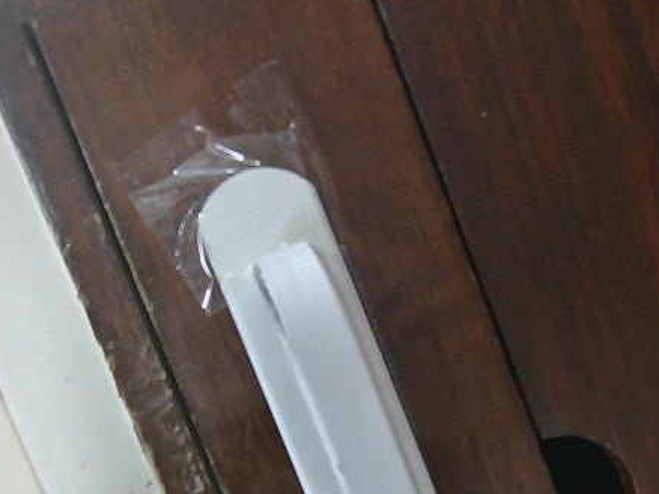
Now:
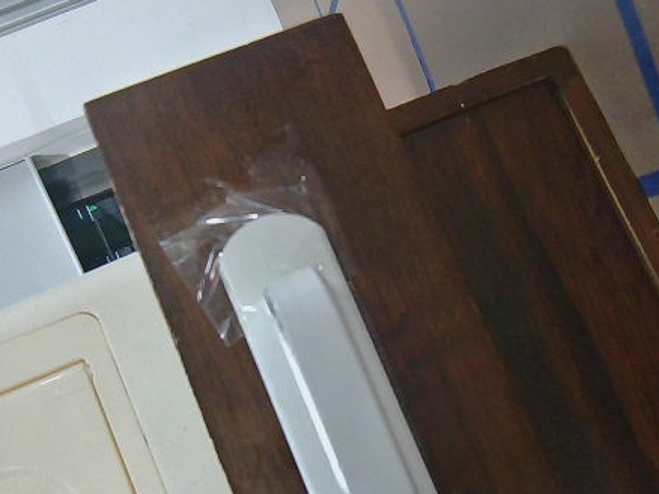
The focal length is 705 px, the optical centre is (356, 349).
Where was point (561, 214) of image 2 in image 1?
out of view
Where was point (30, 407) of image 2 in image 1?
out of view
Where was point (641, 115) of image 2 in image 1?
out of view
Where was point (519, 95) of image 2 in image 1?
out of view
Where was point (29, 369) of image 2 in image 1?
out of view
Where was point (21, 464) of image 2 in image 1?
out of view
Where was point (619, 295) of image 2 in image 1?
out of view
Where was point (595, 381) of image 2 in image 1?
out of view
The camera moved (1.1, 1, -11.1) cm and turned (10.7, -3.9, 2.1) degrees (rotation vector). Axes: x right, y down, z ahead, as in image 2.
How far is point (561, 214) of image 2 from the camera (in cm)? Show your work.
Match in image 1: out of view, so can't triangulate
Depth ≈ 29.4 cm
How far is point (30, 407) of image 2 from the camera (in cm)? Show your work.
Match in image 1: out of view, so can't triangulate
Depth ≈ 28.1 cm
